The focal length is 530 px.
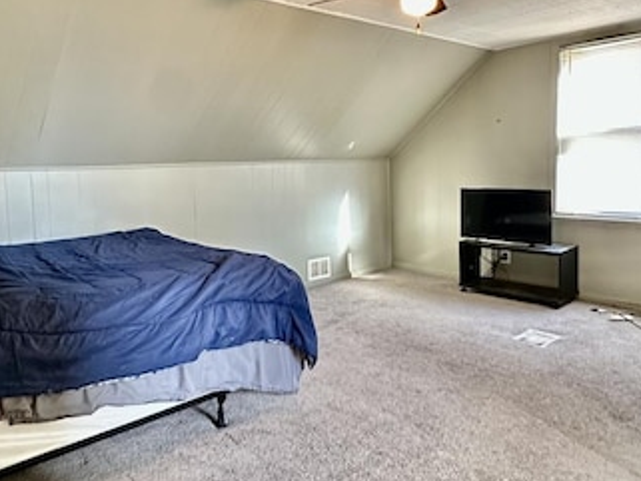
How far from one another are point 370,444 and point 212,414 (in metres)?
0.82

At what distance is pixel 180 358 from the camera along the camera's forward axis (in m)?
2.30

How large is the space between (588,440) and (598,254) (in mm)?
2765

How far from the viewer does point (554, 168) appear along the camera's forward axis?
17.3 ft

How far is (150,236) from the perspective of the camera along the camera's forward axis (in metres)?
3.80

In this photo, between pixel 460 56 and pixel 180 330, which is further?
pixel 460 56

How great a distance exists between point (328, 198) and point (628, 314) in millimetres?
2774

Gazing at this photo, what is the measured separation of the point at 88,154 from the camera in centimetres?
376

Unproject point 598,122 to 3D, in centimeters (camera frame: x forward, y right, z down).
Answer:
(500, 233, -105)

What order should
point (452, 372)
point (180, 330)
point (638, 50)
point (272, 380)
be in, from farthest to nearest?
point (638, 50), point (452, 372), point (272, 380), point (180, 330)

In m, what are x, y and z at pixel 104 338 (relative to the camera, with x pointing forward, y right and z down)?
(2.05, -0.88, 0.39)

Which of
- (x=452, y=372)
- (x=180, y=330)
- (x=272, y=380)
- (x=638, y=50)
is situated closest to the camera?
(x=180, y=330)

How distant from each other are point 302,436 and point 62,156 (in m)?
2.58

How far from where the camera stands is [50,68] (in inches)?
116

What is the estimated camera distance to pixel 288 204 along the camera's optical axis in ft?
17.7

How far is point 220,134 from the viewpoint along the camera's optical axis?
14.4 feet

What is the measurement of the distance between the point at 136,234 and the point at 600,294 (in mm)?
4054

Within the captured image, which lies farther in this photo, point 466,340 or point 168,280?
point 466,340

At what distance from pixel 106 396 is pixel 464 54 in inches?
181

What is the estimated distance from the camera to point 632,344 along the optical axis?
13.6 feet

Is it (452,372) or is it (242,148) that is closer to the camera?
(452,372)

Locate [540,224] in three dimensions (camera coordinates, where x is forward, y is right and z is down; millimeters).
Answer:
(5162, 1901, -168)

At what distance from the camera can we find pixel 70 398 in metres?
2.00
